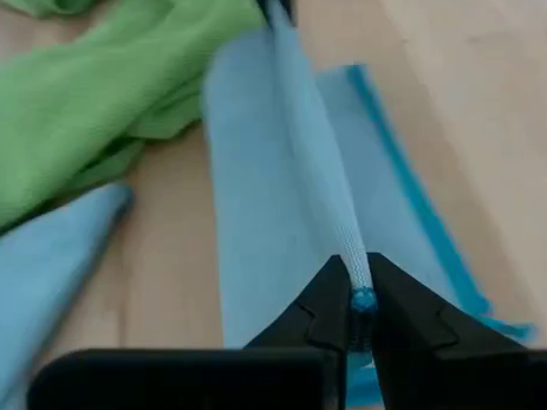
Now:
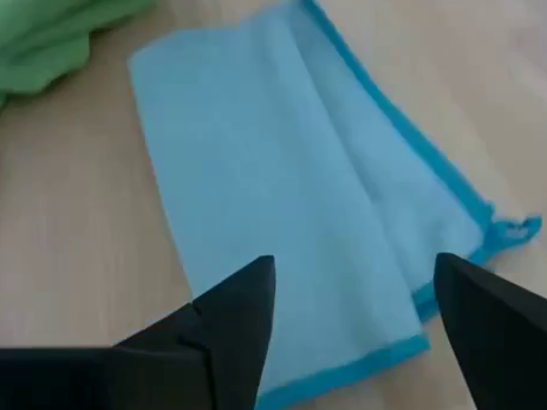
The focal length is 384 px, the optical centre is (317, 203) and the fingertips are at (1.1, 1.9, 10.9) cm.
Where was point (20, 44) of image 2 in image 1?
[163, 101]
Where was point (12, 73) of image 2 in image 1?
[155, 123]
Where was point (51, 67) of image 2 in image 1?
[182, 118]
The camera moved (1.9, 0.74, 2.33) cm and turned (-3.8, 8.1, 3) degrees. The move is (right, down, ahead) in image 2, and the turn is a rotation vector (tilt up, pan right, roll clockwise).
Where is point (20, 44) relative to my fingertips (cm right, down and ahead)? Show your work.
Same point in image 1: (163, 101)
Lens distortion: small
Corrected for the turn = (163, 101) rotated by (3.8, -8.1, -3) degrees = (85, 75)
Shift in x = 85 - 20 = 65 px
Pixels from centre = 85 - 317 = -232 px
Depth = (focal length × move right - pixels from centre × move ahead) / shift = (384 × 1.9 - (-232) × 2.33) / 65 = (729.6 - (-540.56)) / 65 = 1270.16 / 65 = 19.5 cm
Right of the camera ≈ -15.3 cm
Down from the camera ≈ -8.2 cm
Offset = (right, down, depth) - fingertips = (-15.3, -8.2, 19.5) - (1.1, 1.9, 10.9) = (-16.4, -10.1, 8.6) cm
Between the fingers? no
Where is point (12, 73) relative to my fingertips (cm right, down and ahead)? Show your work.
Same point in image 1: (155, 123)
Lens distortion: small
Corrected for the turn = (155, 123) rotated by (3.8, -8.1, -3) degrees = (78, 100)
Shift in x = 78 - 12 = 66 px
Pixels from centre = 78 - 317 = -239 px
Depth = (focal length × move right - pixels from centre × move ahead) / shift = (384 × 1.9 - (-239) × 2.33) / 66 = (729.6 - (-556.87)) / 66 = 1286.47 / 66 = 19.5 cm
Right of the camera ≈ -15.7 cm
Down from the camera ≈ -6.7 cm
Offset = (right, down, depth) - fingertips = (-15.7, -6.7, 19.5) - (1.1, 1.9, 10.9) = (-16.8, -8.6, 8.6) cm
Between the fingers? no
